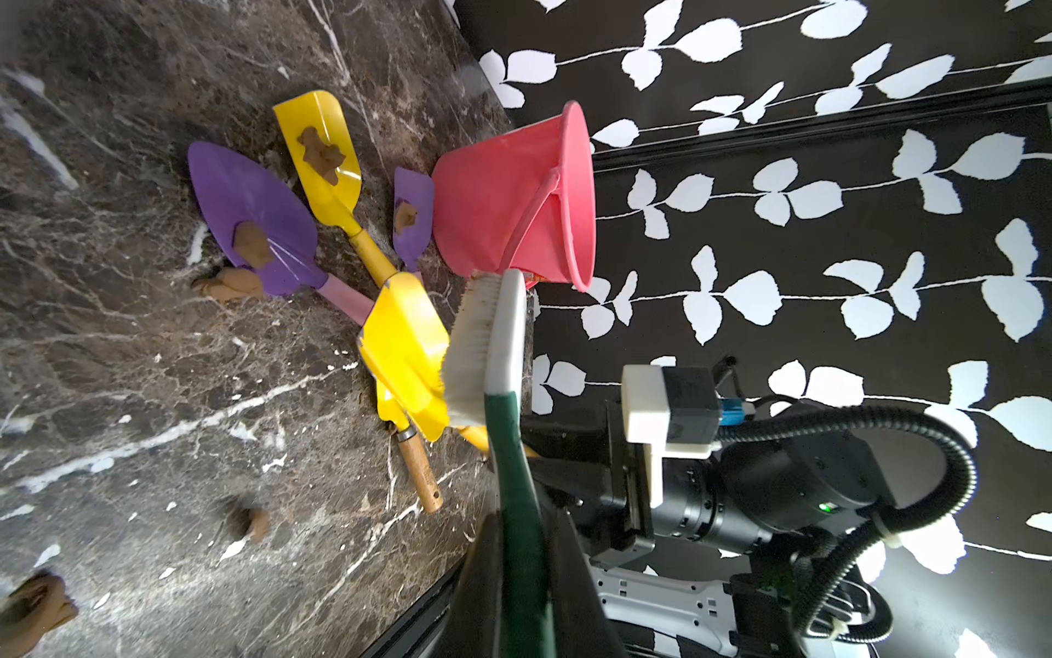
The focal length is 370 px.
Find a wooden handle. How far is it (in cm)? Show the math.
Location: (414, 455)
Edges: (408, 439), (437, 510)
Span in the image = √((437 − 408)² + (510 − 439)²) = 77 px
Real span ≈ 7.8 cm
Distance = focal length × real span ÷ span in the image = 370 × 7.8 ÷ 77 = 37.5 cm
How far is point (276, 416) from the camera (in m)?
0.267
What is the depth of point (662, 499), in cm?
24.7
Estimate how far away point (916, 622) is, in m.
0.635
